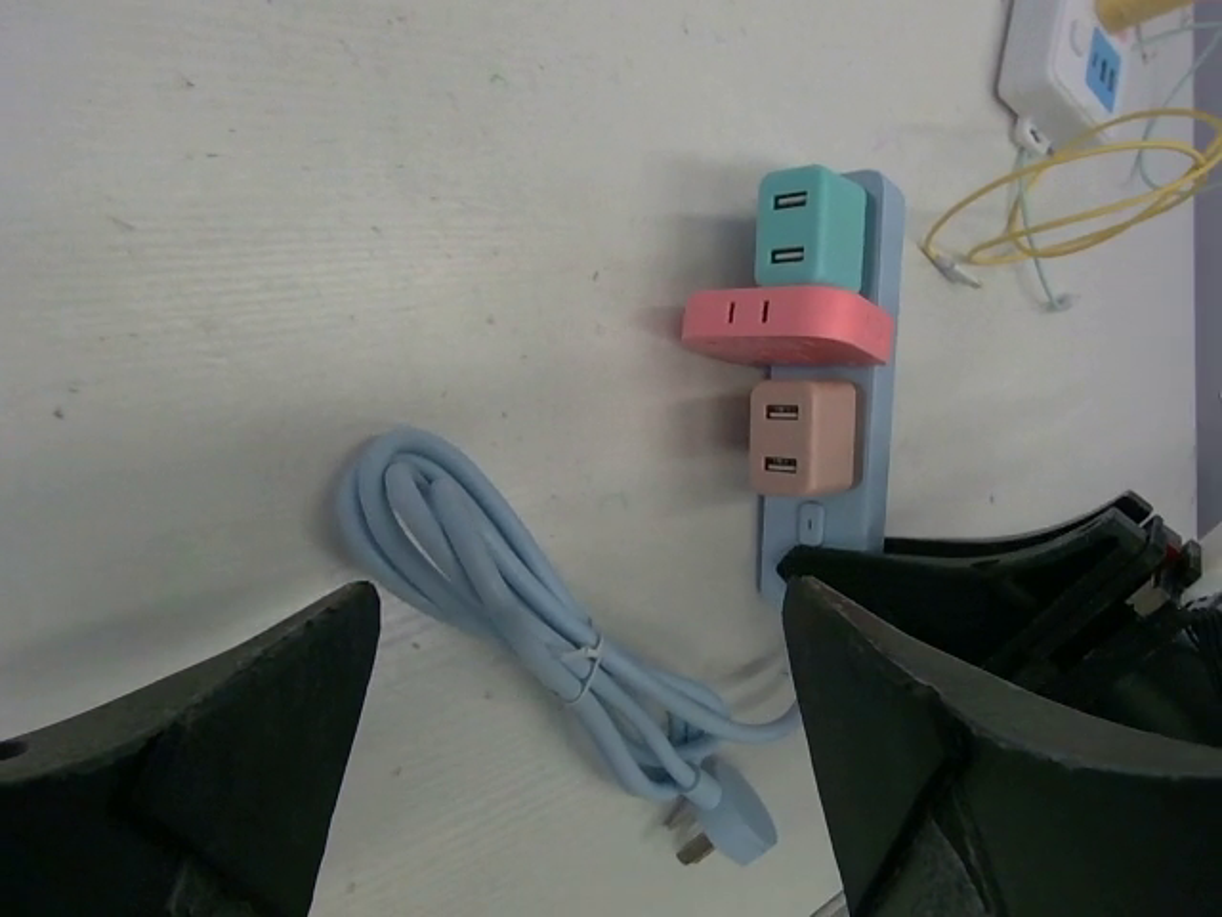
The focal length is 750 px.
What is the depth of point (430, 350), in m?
0.230
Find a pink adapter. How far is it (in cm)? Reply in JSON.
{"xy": [757, 325], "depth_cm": 24.8}
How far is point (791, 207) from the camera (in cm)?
25.1
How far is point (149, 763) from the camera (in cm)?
7.4
